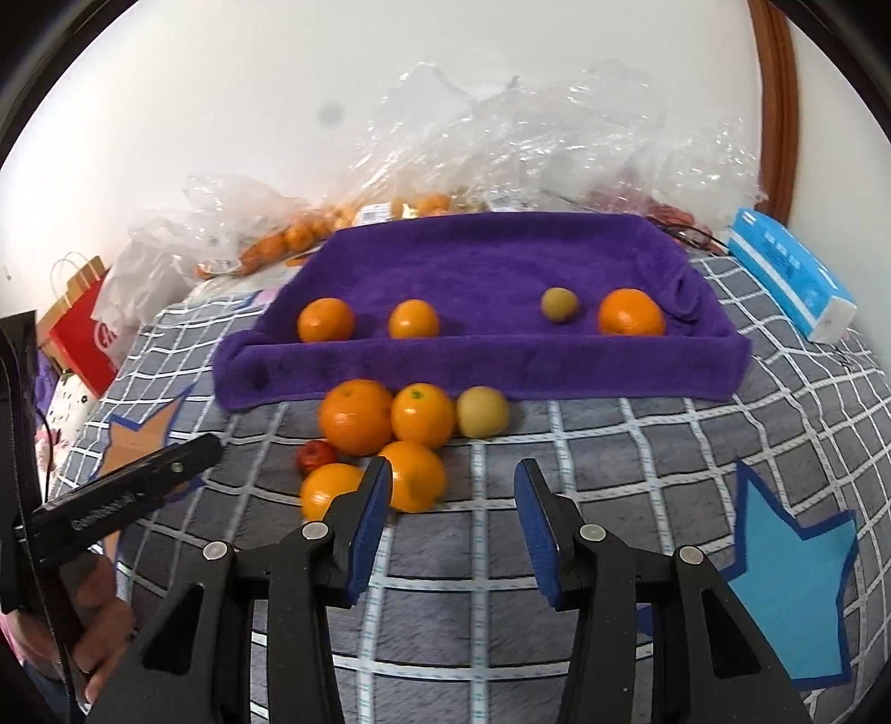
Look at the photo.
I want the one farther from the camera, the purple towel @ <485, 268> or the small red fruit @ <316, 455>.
Of the purple towel @ <485, 268> and the small red fruit @ <316, 455>, the camera is farther from the purple towel.
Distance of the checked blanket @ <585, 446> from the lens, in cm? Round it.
In this image, the depth of the checked blanket @ <585, 446> is roughly 16 cm.
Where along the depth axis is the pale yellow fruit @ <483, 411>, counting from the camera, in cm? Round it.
From the lens, the pale yellow fruit @ <483, 411> is about 16 cm away.
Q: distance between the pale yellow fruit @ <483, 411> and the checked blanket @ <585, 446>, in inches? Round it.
Taking depth into account, the pale yellow fruit @ <483, 411> and the checked blanket @ <585, 446> are 2 in apart.
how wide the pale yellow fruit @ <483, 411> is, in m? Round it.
The pale yellow fruit @ <483, 411> measures 0.03 m across.
